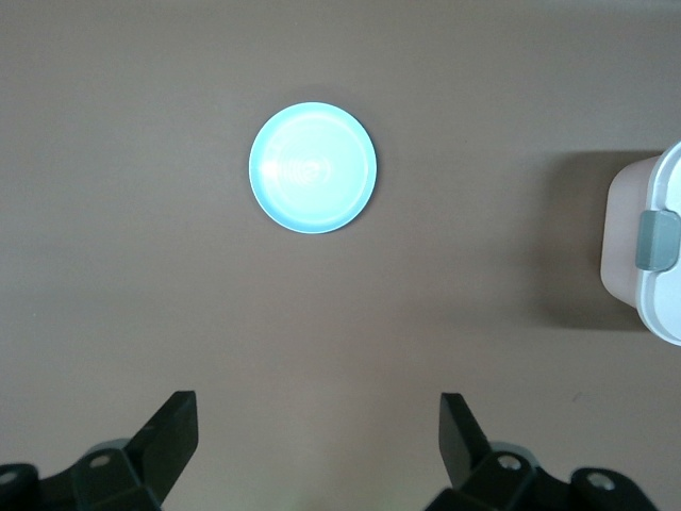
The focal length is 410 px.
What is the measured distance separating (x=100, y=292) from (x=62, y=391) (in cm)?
19.2

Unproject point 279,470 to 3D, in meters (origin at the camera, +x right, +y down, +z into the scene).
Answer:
(-0.107, 0.349, 0.682)

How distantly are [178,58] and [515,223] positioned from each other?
1.805 feet

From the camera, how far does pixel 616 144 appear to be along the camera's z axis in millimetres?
571

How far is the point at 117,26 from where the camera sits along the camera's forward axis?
603 mm

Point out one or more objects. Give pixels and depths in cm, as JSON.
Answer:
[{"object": "blue plate", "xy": [313, 166], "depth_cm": 60.2}]

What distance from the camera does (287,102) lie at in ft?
1.97

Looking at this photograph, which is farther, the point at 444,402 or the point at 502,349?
the point at 502,349

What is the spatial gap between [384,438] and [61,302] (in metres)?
0.57

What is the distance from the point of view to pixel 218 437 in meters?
0.68

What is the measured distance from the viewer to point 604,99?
1.851 ft

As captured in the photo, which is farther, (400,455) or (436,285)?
(400,455)

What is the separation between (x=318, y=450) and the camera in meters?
0.67

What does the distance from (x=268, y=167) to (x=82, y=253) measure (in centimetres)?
33.7

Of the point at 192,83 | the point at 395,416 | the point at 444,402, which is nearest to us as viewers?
the point at 444,402

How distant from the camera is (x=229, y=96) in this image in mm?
605

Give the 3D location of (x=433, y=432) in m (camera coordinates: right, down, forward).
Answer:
(0.142, 0.274, 0.652)

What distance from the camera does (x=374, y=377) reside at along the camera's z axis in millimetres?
646
